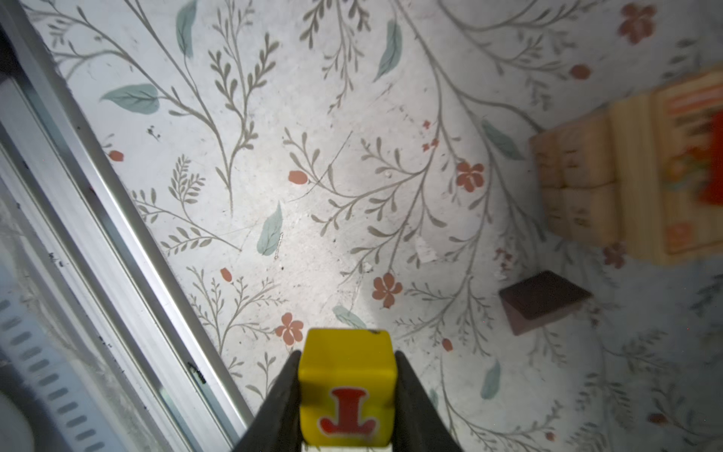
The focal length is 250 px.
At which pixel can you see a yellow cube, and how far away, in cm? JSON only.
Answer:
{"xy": [347, 387], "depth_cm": 7.5}

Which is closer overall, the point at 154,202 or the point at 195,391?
the point at 154,202

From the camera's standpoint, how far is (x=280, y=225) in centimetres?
14.5

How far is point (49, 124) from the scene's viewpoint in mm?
145

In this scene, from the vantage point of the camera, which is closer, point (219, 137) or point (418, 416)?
point (418, 416)

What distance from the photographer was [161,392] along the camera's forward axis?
17.3 centimetres

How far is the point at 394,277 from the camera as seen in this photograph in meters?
0.146

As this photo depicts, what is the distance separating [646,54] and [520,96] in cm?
5.7

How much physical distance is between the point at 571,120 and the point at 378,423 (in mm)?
152

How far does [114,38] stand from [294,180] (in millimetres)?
117

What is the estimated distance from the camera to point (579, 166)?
10.7 centimetres

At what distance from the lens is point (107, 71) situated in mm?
137

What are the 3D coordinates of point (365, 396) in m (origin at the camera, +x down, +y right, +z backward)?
(0.049, 0.005, -0.076)

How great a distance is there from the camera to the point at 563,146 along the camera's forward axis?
111 millimetres

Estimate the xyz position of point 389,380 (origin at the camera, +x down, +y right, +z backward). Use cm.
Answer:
(4.4, 1.2, -7.5)

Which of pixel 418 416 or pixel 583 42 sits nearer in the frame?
pixel 418 416

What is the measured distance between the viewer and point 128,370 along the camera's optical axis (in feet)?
0.557

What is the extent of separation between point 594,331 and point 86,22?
1.048ft
